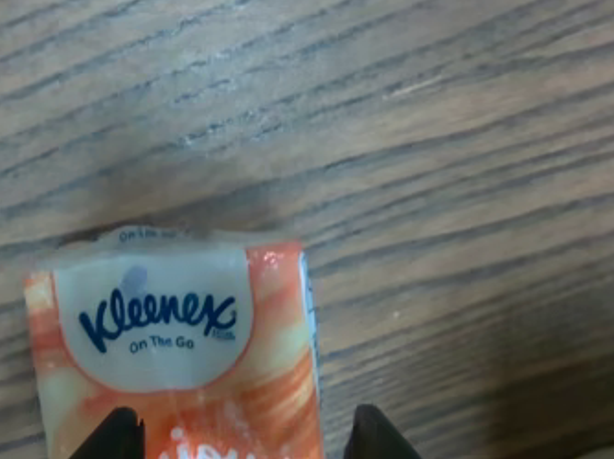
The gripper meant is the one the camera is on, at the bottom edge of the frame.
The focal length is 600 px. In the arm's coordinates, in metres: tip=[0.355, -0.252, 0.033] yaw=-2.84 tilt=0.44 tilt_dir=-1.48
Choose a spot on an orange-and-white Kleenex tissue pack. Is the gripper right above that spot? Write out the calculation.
Orange-and-white Kleenex tissue pack: pixel (168, 309)
Going straight down, the gripper lands at: (225, 415)
Gap right in the picture ≈ -0.010 m
Gap up in the picture ≈ 0.019 m
Picture right, in the arm's axes = (cos(yaw), sin(yaw)) = (cos(-2.84), sin(-2.84)) = (-0.955, -0.297)
Picture up, in the arm's axes = (-sin(yaw), cos(yaw)) = (0.297, -0.955)
Move = gap right · picture right + gap up · picture up = -0.010 · (-0.955, -0.297) + 0.019 · (0.297, -0.955) = (0.015, -0.015) m
Target = tip + move = (0.355, -0.252) + (0.015, -0.015) = (0.370, -0.267) m
Length of the move = √(0.015² + (-0.015)²) = 0.021 m
Lined up (within 0.02 m)? 0.021 ≥ 0.02, so no
